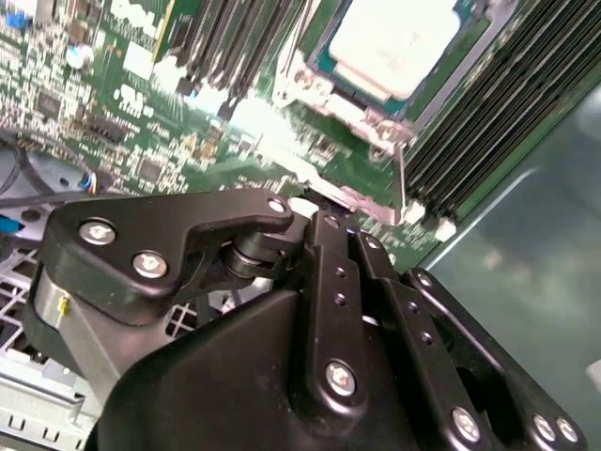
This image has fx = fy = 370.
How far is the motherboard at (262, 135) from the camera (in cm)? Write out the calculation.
True size ~ 25.6 cm
Endpoints: (48, 135), (543, 135)
Apparent size = 543 - 48 = 495 px
Distance from the camera = focal length * true size / apparent size = 370 * 25.6 / 495 = 19.1 cm
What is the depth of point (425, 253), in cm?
22.3
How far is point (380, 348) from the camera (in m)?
0.089
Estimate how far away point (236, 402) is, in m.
0.060
